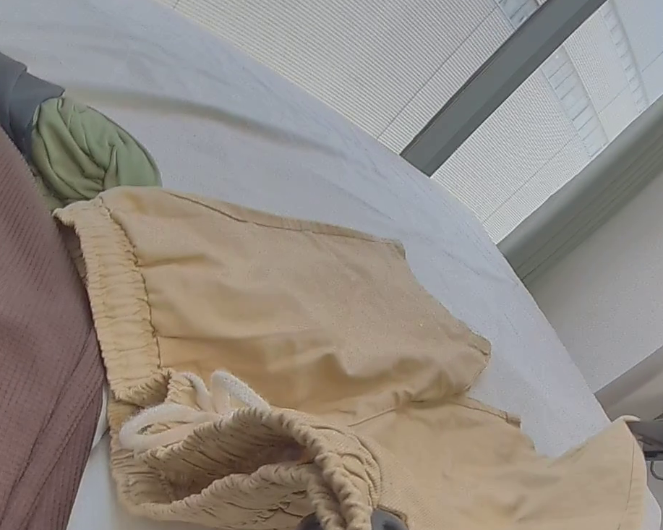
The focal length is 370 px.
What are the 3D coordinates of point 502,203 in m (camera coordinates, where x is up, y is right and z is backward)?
(0.332, 0.870, -1.828)

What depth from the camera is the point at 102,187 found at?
0.240 meters

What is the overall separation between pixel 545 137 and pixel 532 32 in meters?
0.519

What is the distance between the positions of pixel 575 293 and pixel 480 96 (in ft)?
4.061

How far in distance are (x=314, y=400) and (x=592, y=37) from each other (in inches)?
73.68

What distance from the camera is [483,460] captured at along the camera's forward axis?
31.4cm

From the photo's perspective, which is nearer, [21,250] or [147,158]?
[21,250]

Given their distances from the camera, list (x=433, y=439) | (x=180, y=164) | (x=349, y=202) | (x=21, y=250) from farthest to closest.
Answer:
(x=349, y=202), (x=180, y=164), (x=433, y=439), (x=21, y=250)

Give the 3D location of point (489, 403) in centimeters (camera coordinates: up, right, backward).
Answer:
(-17.5, 20.4, -43.6)

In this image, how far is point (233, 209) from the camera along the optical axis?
0.339m

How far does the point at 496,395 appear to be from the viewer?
0.468m

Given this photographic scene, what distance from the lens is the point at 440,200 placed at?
4.273 feet

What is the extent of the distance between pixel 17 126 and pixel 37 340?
157mm

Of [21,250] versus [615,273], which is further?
[615,273]

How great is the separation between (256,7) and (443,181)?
1.037 m

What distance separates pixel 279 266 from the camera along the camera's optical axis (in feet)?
1.054

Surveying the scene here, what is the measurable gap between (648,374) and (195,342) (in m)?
2.572

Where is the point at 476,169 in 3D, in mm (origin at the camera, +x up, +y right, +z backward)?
(449, 657, -1649)

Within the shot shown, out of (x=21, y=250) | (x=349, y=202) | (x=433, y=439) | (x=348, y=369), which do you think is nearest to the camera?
(x=21, y=250)

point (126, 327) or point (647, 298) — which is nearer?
point (126, 327)

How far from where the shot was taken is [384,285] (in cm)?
45.0

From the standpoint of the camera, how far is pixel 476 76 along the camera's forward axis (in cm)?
141.0

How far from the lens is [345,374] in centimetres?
25.5
